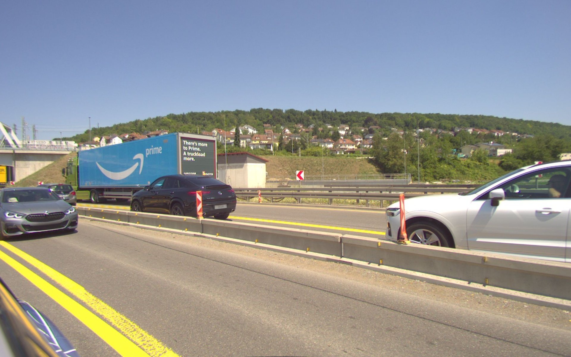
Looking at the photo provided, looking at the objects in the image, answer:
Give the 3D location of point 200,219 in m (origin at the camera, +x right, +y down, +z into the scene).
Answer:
(-2.05, 1.04, 7.54)

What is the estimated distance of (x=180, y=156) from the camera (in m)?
15.4

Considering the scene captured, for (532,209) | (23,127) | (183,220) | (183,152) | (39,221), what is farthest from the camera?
(23,127)

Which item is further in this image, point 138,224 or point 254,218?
point 254,218

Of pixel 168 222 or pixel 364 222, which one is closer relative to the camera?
pixel 168 222

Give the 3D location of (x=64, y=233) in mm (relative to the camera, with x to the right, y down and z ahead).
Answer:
(-6631, 1653, 9067)

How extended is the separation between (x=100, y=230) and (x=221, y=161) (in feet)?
27.3

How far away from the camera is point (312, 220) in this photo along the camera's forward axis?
10100 millimetres

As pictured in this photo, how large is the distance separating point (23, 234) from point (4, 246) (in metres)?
2.06

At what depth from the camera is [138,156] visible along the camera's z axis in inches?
710

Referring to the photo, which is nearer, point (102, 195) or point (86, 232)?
point (86, 232)

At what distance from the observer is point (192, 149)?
15.6 m

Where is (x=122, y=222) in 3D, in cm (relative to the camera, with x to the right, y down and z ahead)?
(-543, 148, 1017)

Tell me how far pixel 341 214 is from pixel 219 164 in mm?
8250

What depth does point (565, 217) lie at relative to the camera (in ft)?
12.0

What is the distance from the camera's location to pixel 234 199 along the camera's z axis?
932cm

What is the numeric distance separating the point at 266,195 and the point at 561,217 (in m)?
14.3

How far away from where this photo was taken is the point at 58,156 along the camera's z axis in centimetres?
6936

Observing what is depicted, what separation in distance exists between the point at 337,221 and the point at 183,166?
29.9 feet

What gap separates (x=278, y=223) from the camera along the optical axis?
9627 millimetres

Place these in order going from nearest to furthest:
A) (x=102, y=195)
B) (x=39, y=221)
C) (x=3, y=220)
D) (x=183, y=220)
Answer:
(x=183, y=220)
(x=3, y=220)
(x=39, y=221)
(x=102, y=195)

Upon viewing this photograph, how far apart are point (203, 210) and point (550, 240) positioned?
6.80 metres

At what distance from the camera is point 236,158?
3714 cm
